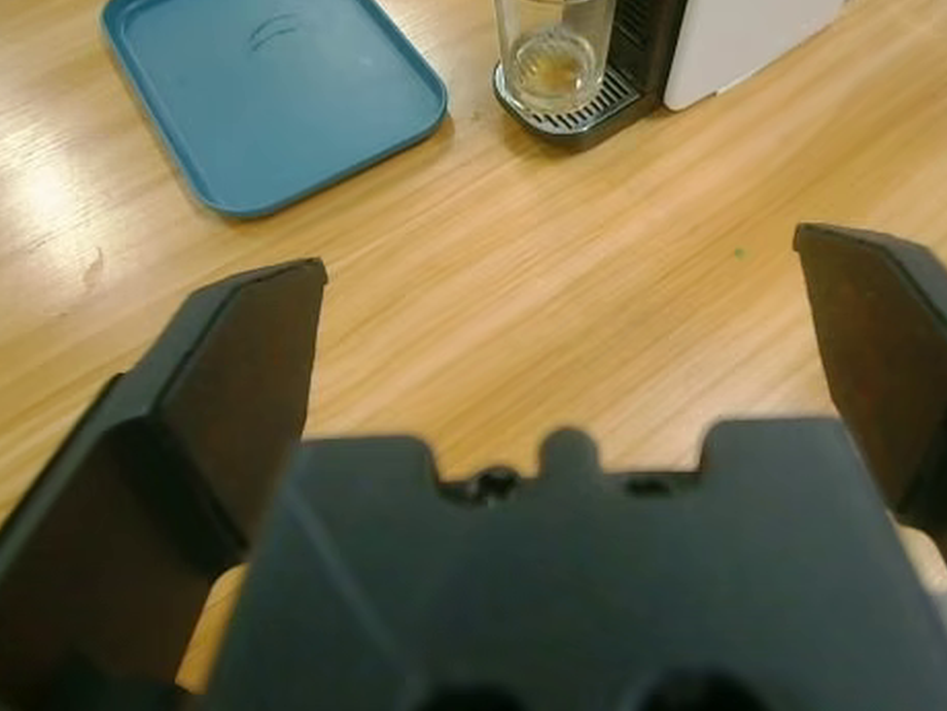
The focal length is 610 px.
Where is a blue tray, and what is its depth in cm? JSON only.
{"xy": [274, 79], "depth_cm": 41.9}
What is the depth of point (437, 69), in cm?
43.5
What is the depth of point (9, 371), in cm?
32.4
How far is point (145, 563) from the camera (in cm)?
7.3
